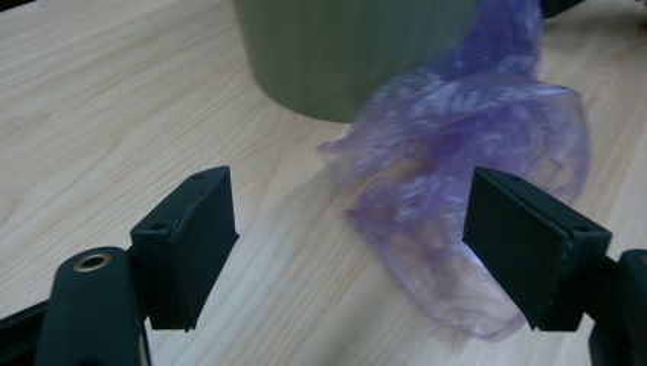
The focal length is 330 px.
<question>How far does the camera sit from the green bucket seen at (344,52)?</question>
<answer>approx. 193mm</answer>
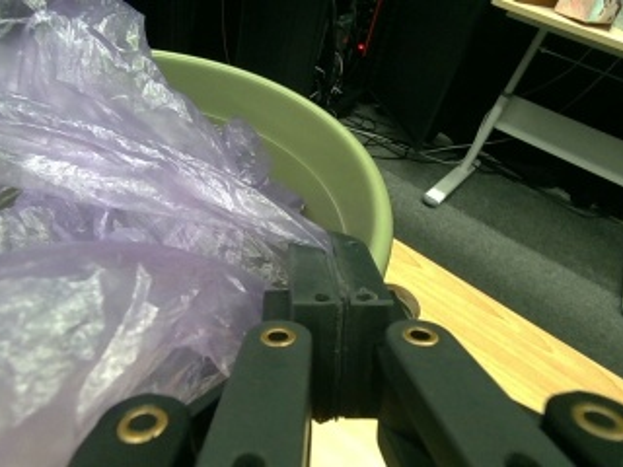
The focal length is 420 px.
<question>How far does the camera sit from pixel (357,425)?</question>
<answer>approx. 313mm</answer>
